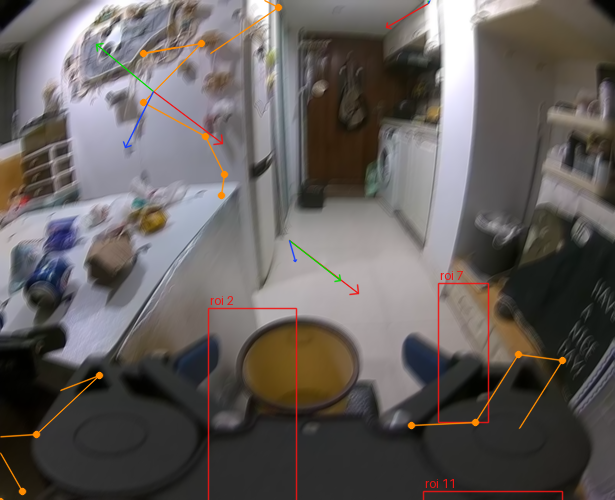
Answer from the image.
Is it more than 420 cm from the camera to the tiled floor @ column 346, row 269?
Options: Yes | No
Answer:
No
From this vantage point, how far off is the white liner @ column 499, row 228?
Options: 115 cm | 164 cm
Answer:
115 cm
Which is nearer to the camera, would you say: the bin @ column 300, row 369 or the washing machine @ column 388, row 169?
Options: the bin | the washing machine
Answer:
the bin
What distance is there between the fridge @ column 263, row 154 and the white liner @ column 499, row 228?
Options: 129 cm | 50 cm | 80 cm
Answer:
129 cm
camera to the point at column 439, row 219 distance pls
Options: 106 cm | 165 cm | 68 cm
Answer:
165 cm
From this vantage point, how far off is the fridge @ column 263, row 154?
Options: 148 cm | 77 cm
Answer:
148 cm
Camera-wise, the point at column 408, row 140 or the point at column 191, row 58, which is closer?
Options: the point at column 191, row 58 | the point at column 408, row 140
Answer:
the point at column 191, row 58
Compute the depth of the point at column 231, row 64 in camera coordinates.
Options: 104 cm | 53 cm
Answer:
104 cm
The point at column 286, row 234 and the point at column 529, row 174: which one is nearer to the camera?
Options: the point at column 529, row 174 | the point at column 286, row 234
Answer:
the point at column 529, row 174
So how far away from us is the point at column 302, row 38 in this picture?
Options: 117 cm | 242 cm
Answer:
242 cm
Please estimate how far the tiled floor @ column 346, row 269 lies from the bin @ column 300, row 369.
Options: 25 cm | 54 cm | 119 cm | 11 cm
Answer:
119 cm
